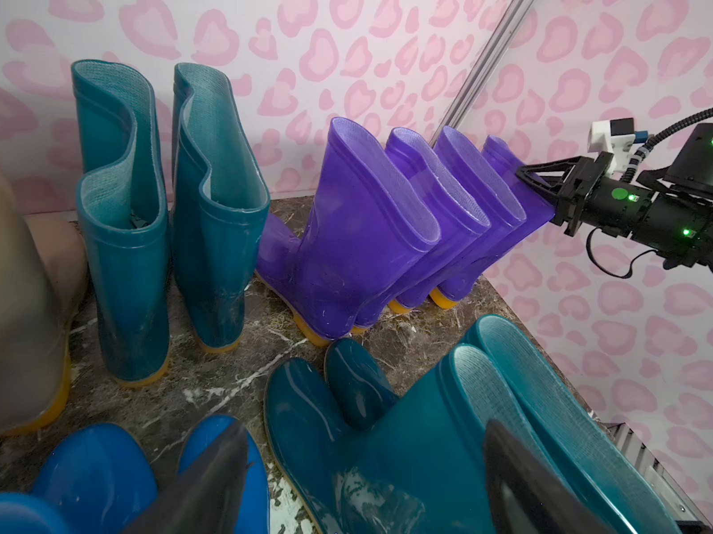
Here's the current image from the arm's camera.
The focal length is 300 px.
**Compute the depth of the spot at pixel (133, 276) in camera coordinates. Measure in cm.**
~18.6 cm

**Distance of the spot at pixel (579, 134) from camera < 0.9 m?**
yes

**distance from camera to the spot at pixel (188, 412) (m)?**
~0.351 m

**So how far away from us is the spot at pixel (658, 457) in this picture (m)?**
~0.597 m

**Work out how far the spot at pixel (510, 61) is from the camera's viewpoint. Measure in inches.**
~25.7 in

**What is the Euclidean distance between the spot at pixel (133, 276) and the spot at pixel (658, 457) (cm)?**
~93.2 cm

